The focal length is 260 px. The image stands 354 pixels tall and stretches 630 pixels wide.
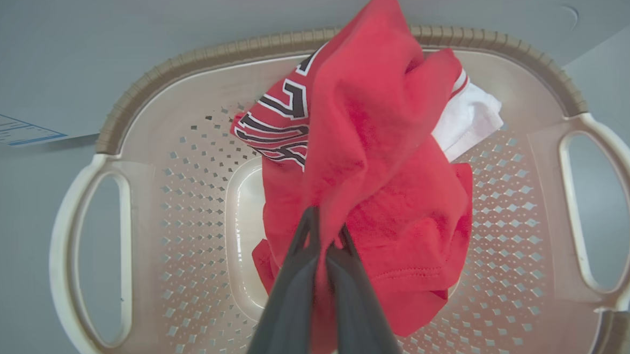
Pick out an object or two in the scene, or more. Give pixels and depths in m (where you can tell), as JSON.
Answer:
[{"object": "basket", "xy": [191, 103], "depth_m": 0.163}, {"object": "clothes", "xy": [383, 140]}]

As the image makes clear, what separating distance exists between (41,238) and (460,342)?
41.1 centimetres

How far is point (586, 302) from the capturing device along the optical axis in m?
0.138

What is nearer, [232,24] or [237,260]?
[232,24]

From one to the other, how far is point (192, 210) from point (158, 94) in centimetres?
9.7

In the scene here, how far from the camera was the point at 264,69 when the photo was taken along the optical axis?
15.5 cm

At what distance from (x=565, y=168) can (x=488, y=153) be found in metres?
0.054

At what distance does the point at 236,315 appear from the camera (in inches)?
9.29

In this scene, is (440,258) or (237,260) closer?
(440,258)

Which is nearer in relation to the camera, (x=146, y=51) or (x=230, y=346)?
(x=146, y=51)

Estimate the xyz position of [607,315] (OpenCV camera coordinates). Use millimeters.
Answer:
(155, 74, 127)

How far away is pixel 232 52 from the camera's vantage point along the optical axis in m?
0.145

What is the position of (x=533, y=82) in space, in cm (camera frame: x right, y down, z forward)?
(13.0, -5.6, 14.6)

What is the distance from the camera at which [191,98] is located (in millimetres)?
160

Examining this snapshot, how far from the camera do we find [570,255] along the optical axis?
0.148 m

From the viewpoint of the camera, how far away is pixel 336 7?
136mm

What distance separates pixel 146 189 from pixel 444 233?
18.4 centimetres

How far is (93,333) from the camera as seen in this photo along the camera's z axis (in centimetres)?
12.1
